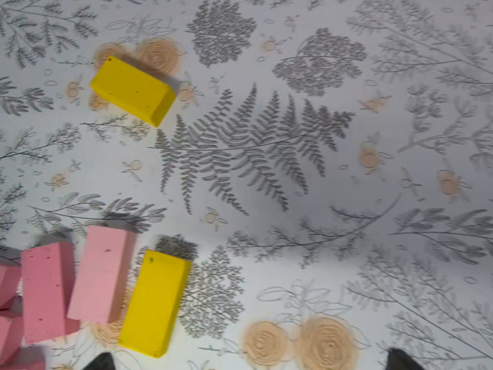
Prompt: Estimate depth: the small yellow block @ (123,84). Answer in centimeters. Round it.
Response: Estimated at 23 cm.

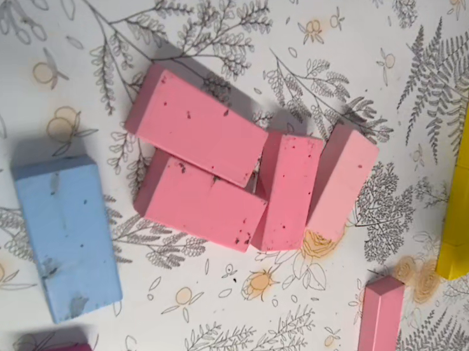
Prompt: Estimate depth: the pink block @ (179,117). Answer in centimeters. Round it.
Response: Estimated at 18 cm.

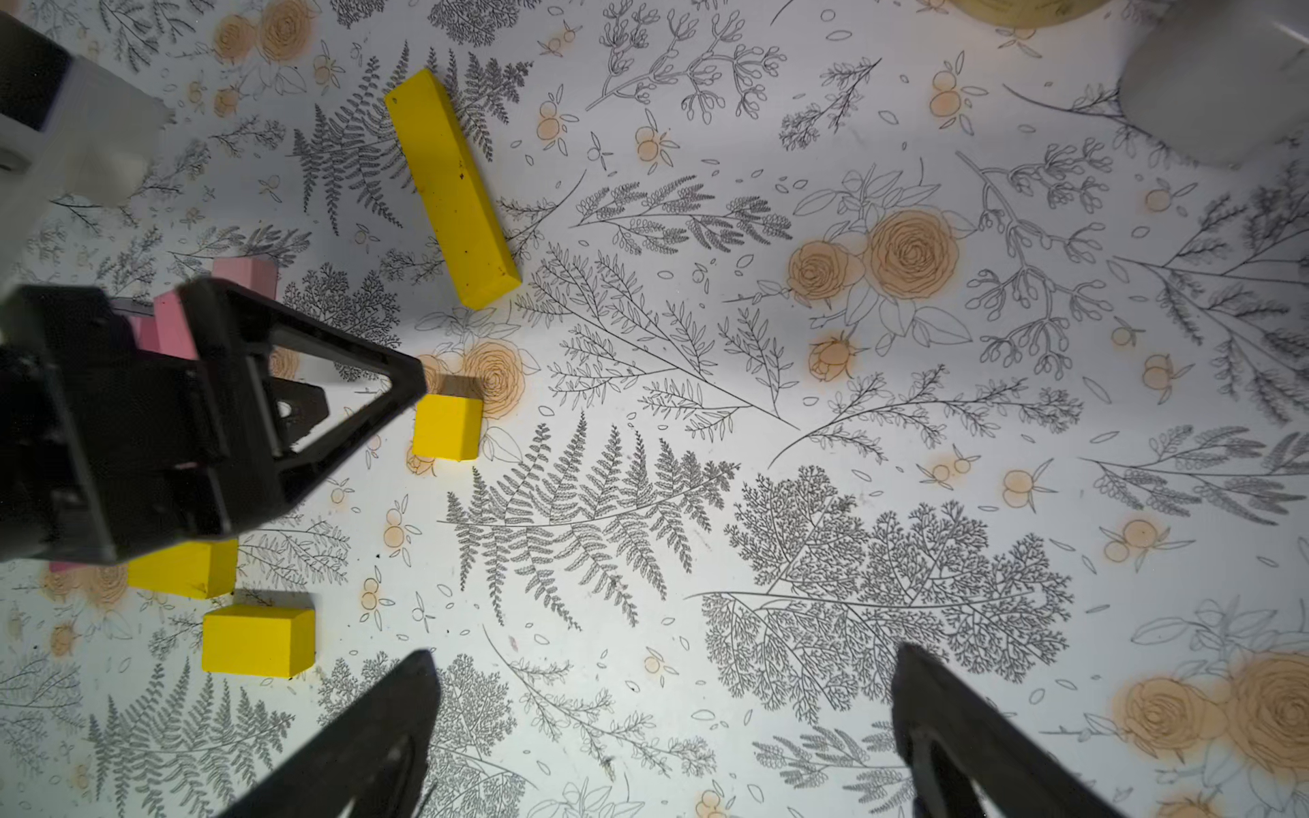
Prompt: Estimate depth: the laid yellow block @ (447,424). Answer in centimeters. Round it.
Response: Estimated at 24 cm.

